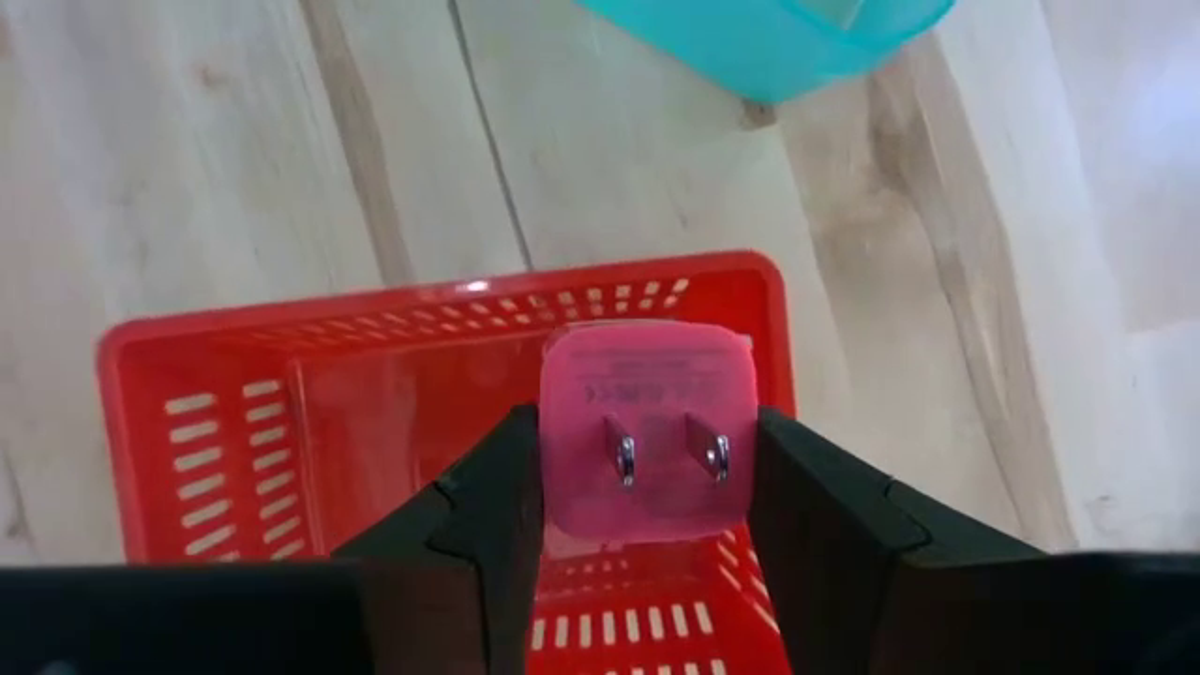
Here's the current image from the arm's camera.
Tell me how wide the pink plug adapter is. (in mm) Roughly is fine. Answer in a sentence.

The width of the pink plug adapter is 34 mm.

